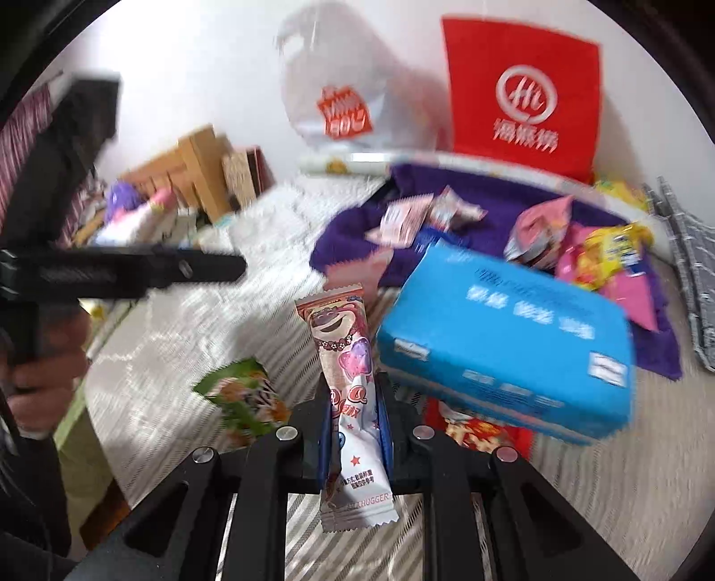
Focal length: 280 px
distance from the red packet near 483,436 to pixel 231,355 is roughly 0.196 metres
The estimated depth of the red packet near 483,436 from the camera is 0.123 metres.
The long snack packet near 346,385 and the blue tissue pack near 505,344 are 0.079 metres apart.
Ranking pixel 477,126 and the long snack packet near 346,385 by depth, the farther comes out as pixel 477,126.
